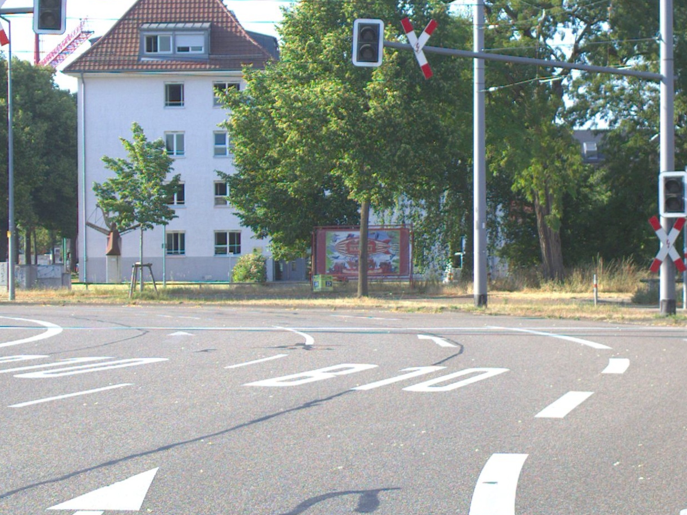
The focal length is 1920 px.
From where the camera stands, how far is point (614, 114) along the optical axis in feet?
227

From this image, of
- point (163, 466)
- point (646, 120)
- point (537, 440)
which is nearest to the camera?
point (163, 466)

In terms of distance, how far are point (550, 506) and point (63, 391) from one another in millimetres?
8715

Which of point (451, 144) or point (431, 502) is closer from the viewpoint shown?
point (431, 502)

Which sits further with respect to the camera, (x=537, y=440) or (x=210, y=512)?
(x=537, y=440)

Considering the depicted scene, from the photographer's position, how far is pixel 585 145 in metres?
61.4

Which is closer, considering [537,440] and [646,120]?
[537,440]

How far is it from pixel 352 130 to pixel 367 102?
89 cm

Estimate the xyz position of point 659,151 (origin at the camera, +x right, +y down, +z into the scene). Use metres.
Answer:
(11.14, -3.71, 68.29)

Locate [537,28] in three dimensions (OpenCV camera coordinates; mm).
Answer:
(5984, -7018, 59690)

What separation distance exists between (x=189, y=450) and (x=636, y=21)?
46727 millimetres

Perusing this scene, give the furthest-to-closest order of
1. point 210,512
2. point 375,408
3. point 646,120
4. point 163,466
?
point 646,120 → point 375,408 → point 163,466 → point 210,512

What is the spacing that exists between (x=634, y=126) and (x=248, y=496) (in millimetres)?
58228

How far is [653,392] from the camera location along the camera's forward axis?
19.9m

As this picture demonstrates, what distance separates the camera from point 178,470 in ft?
41.5

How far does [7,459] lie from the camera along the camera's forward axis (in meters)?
13.2

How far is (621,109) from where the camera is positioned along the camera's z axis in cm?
7124

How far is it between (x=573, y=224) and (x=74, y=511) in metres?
51.6

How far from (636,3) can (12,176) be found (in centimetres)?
2244

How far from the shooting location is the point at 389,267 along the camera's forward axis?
68656 mm

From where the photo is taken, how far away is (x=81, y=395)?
1834 cm

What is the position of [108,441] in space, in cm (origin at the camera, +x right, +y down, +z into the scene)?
(-179, 139, 1458)

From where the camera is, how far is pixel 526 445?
47.5ft
